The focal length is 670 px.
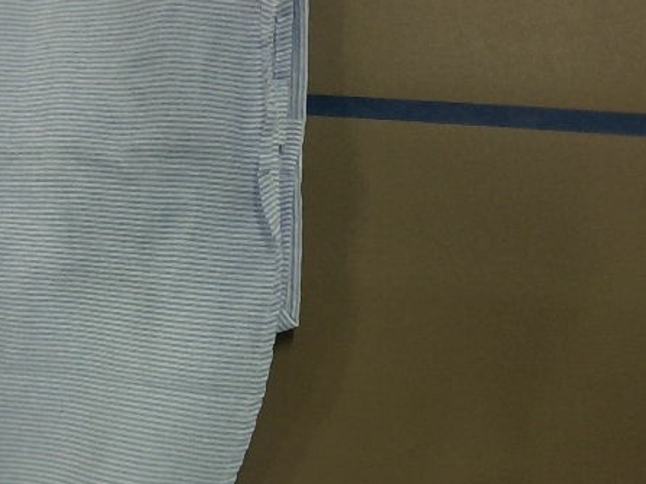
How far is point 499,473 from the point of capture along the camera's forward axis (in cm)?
29.0

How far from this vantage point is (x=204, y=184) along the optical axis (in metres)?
0.30

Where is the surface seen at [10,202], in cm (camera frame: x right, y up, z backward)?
(-14.5, 1.8, -30.1)

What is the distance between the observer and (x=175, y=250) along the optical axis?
0.29m

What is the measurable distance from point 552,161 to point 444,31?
7.6 cm

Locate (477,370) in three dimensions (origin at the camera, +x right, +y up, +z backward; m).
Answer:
(0.067, -0.056, -0.295)

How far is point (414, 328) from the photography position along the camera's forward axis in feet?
0.98

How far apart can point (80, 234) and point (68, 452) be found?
0.10 meters

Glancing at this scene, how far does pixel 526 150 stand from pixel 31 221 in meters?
0.23

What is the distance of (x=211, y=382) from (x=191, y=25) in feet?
0.53

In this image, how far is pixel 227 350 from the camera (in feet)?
0.95

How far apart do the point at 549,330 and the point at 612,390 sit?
35 mm

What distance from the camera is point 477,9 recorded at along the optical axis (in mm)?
313

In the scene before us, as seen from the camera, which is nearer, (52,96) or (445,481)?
(445,481)

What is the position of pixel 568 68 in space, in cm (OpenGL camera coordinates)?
(10.8, 7.6, -30.8)

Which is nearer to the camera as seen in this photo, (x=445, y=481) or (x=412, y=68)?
(x=445, y=481)

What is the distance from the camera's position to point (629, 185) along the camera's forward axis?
0.30m

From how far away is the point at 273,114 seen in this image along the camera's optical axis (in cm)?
29.6

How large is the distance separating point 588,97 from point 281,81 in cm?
13.5

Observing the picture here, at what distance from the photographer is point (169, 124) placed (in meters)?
0.30
